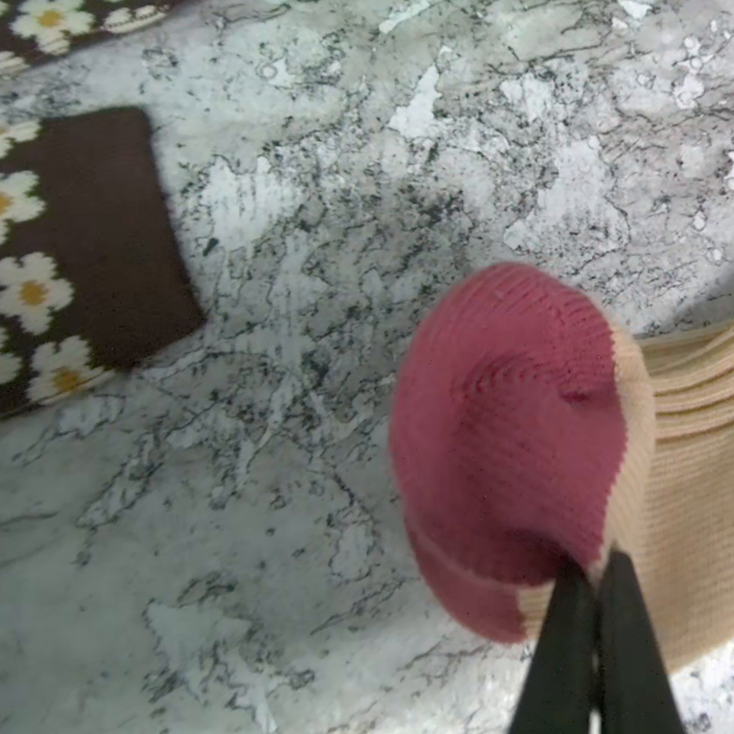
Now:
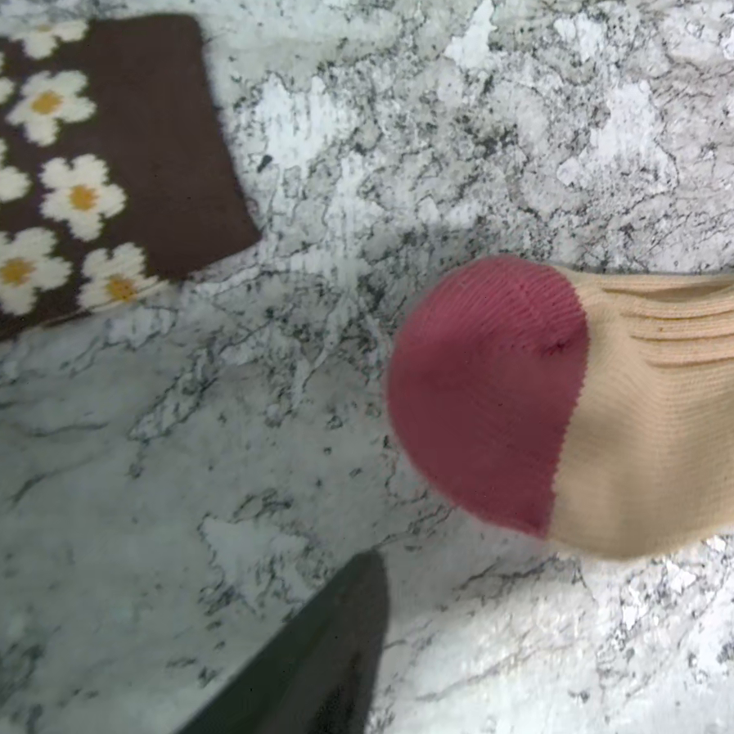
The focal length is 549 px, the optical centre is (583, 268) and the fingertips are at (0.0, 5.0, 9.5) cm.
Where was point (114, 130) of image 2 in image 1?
[63, 225]
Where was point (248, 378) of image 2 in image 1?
[193, 461]
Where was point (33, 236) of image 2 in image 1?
out of view
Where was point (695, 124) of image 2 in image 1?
[648, 178]
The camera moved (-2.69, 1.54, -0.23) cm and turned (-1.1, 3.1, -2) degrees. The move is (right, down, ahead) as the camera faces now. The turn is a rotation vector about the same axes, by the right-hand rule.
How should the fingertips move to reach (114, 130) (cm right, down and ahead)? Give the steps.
Same point in image 1: (63, 225)
Lens distortion: small
Without the rotation = (63, 225) rotated by (1.1, -3.1, 2) degrees = (5, 192)
Disparity in x = 5 - 114 = -109 px
Pixels from centre = 5 - 583 = -578 px
Depth = (focal length * move right - pixels from centre * move ahead) / disparity = (549 * (-2.69) - (-578) * (-0.23)) / (-109) = (-1476.81 - 132.94) / (-109) = -1609.75 / (-109) = 14.8 cm
Right of the camera: about -12.7 cm
Down from the camera: about -3.5 cm
Offset = (right, down, depth) - fingertips = (-12.7, -3.5, 14.8) - (0.0, 5.0, 9.5) = (-12.7, -8.5, 5.3) cm
Between the fingers? no
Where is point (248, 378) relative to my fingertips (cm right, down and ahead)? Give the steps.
Same point in image 1: (193, 461)
Lens distortion: small
Without the rotation = (193, 461) rotated by (1.1, -3.1, 2) degrees = (143, 442)
Disparity in x = 143 - 248 = -105 px
Pixels from centre = 143 - 583 = -440 px
Depth = (focal length * move right - pixels from centre * move ahead) / disparity = (549 * (-2.69) - (-440) * (-0.23)) / (-105) = (-1476.81 - 101.2) / (-105) = -1578.01 / (-105) = 15.0 cm
Right of the camera: about -9.2 cm
Down from the camera: about 2.8 cm
Offset = (right, down, depth) - fingertips = (-9.2, 2.8, 15.0) - (0.0, 5.0, 9.5) = (-9.2, -2.2, 5.5) cm
Between the fingers? no
